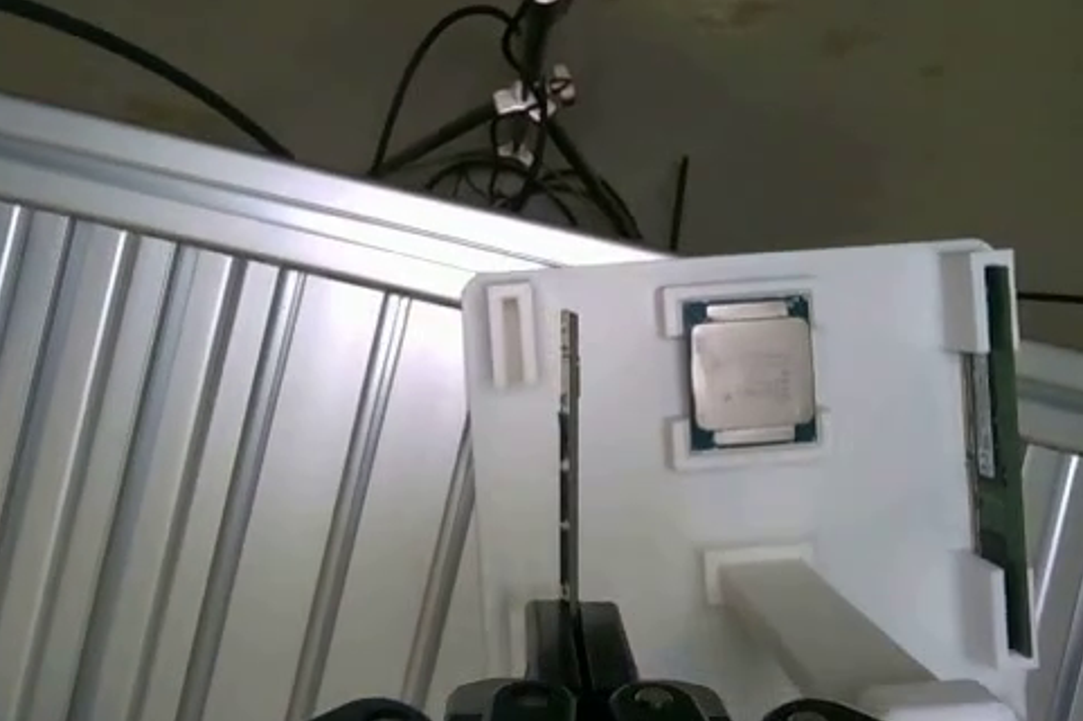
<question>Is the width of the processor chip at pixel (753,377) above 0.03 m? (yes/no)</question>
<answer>yes</answer>
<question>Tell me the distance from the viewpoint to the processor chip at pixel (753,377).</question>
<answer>I'd say 30.8 cm.</answer>
